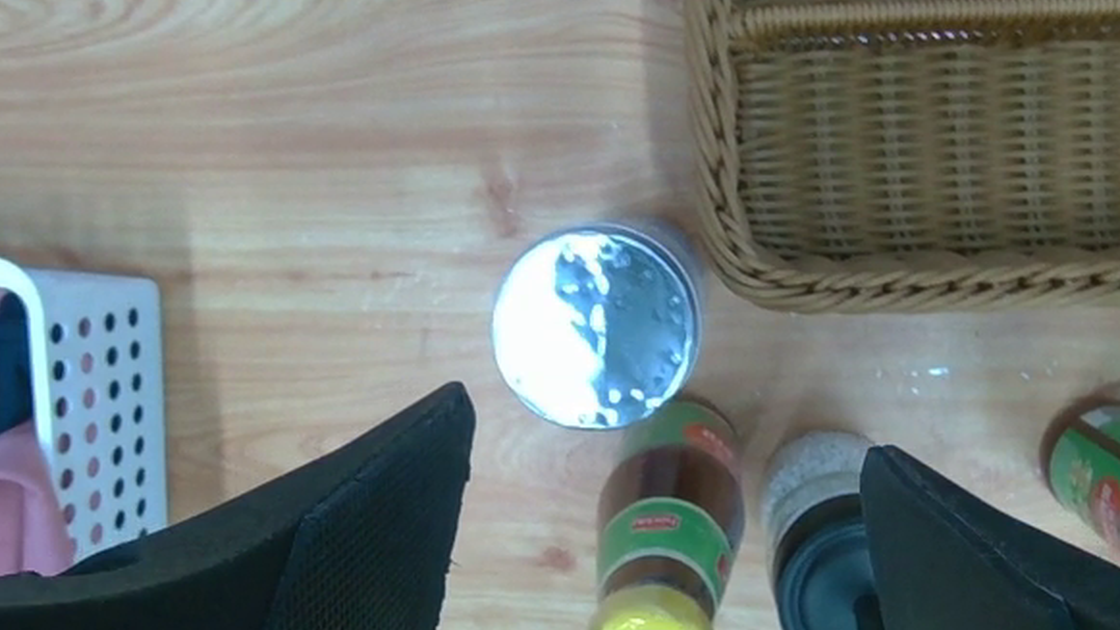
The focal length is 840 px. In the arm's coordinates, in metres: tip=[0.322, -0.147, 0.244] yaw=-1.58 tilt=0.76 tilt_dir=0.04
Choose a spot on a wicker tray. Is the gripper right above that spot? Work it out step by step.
Wicker tray: at (1068, 89)
Spot straight below the gripper: (679, 383)
Error right in the picture ≈ 0.155 m
Error up in the picture ≈ 0.106 m
Picture right, in the arm's axes = (cos(yaw), sin(yaw)) = (cos(-1.58), sin(-1.58)) = (-0.009, -1.000)
Picture up, in the arm's axes = (-sin(yaw), cos(yaw)) = (1.000, -0.009)
Move = error right · picture right + error up · picture up = 0.155 · (-0.009, -1.000) + 0.106 · (1.000, -0.009) = (0.105, -0.156) m
New position = tip + move = (0.322, -0.147) + (0.105, -0.156) = (0.427, -0.303) m
Distance to move = √(0.105² + (-0.156)²) = 0.188 m
Lined up (within 0.02 m)? 0.188 ≥ 0.02, so no
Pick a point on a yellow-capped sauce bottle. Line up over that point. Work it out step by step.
Yellow-capped sauce bottle: at (671, 496)
Spot straight below the gripper: (679, 383)
Error right in the picture ≈ -0.002 m
Error up in the picture ≈ -0.037 m
Picture right, in the arm's axes = (cos(yaw), sin(yaw)) = (cos(-1.58), sin(-1.58)) = (-0.009, -1.000)
Picture up, in the arm's axes = (-sin(yaw), cos(yaw)) = (1.000, -0.009)
Move = error right · picture right + error up · picture up = -0.002 · (-0.009, -1.000) + (-0.037) · (1.000, -0.009) = (-0.037, 0.002) m
New position = tip + move = (0.322, -0.147) + (-0.037, 0.002) = (0.285, -0.145) m
Distance to move = √((-0.037)² + 0.002²) = 0.037 m
Lined up before the move (within 0.02 m)? 0.037 ≥ 0.02, so no
